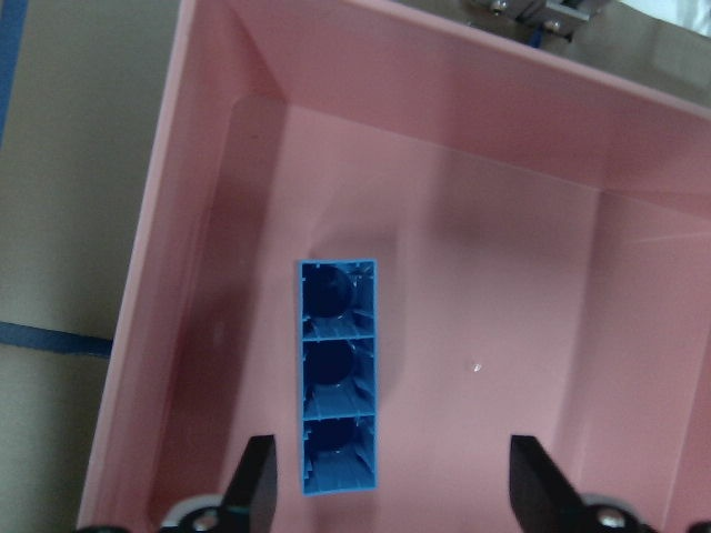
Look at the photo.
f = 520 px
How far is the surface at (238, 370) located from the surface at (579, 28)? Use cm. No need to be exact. 26 centimeters
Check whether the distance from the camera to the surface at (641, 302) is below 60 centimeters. Yes.
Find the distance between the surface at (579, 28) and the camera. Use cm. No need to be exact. It's roughly 29 centimeters from the lens.
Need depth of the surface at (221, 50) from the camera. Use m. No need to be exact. I'd say 0.19 meters.
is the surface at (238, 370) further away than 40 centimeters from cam No.
